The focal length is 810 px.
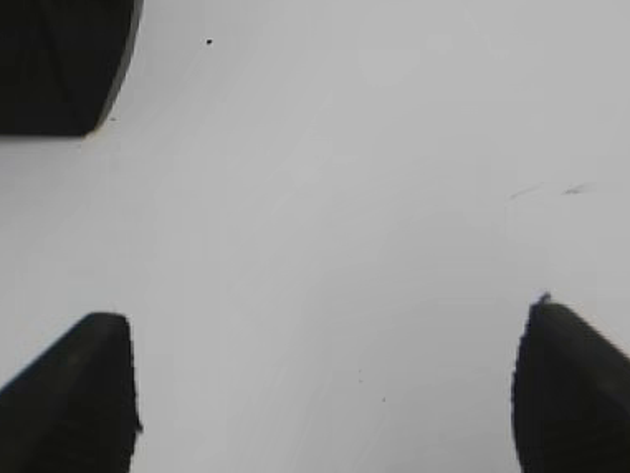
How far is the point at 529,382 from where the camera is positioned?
114mm

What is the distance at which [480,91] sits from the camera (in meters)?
0.430

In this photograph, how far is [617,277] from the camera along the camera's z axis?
0.369 metres

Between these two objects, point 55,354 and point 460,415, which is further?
point 460,415

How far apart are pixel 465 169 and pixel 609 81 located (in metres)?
0.099

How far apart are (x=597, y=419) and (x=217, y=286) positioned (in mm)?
294

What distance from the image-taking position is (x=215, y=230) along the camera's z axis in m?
0.392

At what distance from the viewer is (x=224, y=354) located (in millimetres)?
358

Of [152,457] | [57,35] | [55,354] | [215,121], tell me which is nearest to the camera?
[55,354]

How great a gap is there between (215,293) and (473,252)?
0.121 m

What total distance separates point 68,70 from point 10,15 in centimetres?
3.6

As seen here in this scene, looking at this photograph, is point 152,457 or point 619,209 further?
point 619,209

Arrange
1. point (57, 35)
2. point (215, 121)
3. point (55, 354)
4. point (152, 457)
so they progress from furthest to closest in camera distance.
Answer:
point (215, 121)
point (57, 35)
point (152, 457)
point (55, 354)

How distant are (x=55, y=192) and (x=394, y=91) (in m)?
0.182

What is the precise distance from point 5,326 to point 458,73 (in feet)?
0.855

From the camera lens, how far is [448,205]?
39.3cm

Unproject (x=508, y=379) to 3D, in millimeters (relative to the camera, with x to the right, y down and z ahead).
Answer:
(82, 61, 346)

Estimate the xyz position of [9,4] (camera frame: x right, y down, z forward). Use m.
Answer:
(-0.138, -0.105, 0.368)

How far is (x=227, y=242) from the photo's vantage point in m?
0.388

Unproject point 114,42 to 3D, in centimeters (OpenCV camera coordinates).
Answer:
(-10.9, -10.6, 44.2)

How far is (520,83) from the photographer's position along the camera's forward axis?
0.432 meters

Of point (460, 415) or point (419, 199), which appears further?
point (419, 199)

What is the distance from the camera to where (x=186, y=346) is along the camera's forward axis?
361 mm
